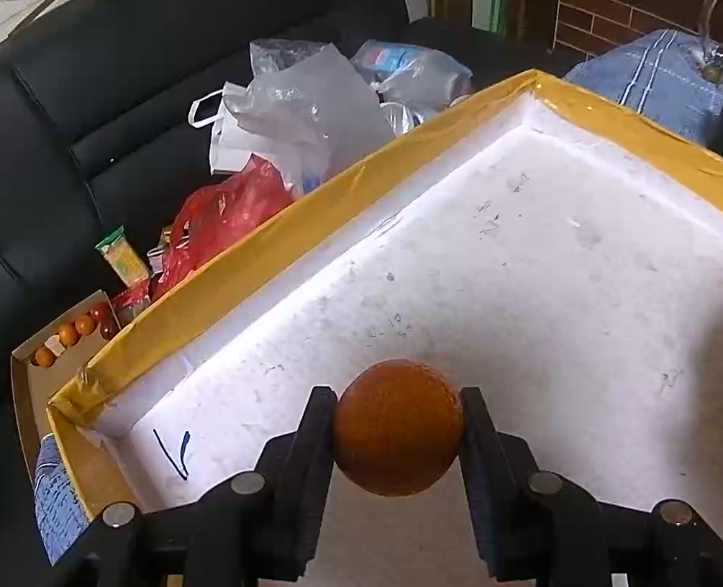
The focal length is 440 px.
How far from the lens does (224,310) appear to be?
0.531 ft

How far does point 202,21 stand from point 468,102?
70.8cm

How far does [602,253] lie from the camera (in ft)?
0.652

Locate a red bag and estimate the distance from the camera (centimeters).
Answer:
(228,216), 50.3 centimeters

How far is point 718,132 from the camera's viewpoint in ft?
0.815

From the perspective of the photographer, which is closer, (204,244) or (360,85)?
(204,244)

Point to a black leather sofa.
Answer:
(41, 122)

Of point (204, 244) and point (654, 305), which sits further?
point (204, 244)

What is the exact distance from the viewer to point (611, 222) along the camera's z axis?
0.212 meters

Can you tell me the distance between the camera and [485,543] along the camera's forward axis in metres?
0.072

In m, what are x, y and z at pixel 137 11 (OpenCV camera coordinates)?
(-0.408, -0.491, 0.595)

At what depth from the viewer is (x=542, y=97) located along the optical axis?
0.248 meters

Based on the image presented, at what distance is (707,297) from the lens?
178mm

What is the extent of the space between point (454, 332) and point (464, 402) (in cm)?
7.1

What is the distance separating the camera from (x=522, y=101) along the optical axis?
9.78 inches

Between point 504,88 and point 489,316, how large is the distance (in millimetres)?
141

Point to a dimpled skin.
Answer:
(399, 428)

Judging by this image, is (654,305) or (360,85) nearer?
(654,305)

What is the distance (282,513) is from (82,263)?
73.4 cm

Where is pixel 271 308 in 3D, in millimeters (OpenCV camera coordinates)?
(-37, 6, 182)
